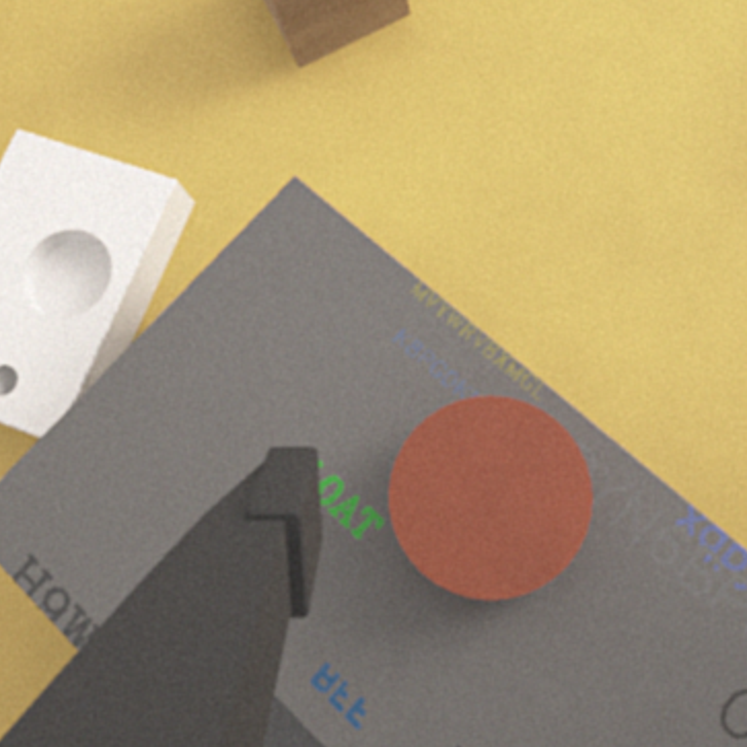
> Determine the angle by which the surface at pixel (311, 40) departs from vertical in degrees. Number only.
0
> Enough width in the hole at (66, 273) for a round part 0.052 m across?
no
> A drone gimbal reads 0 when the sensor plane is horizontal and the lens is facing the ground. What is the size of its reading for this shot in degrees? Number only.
16
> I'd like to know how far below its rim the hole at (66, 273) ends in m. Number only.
0.008
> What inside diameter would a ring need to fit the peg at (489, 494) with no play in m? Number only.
0.043
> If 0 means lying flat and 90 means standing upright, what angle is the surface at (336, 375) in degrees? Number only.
0
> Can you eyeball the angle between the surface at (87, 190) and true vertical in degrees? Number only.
90
